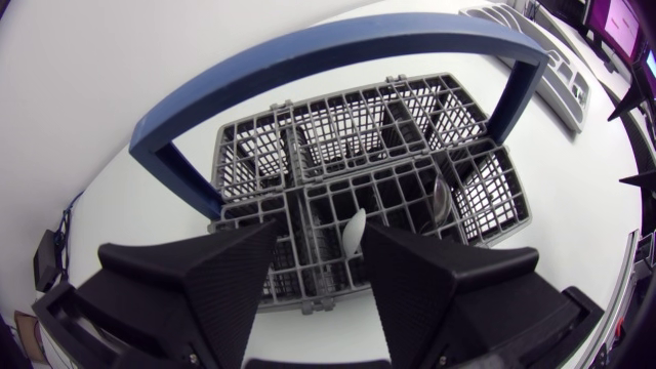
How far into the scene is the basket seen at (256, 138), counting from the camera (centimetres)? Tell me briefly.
Roughly 17.2 centimeters from the viewpoint.
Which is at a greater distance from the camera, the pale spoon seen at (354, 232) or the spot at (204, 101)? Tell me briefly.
The pale spoon seen at (354, 232), I'd say.
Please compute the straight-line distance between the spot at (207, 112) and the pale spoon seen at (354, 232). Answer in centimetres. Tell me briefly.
Close to 9.2 centimeters.
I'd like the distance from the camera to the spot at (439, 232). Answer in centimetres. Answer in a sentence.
The depth is 12.1 centimeters.
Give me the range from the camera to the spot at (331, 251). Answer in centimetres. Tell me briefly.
Close to 13.4 centimeters.
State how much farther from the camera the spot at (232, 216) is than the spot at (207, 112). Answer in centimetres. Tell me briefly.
Around 8.1 centimeters, I think.
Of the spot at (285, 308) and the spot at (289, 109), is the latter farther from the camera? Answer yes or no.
yes
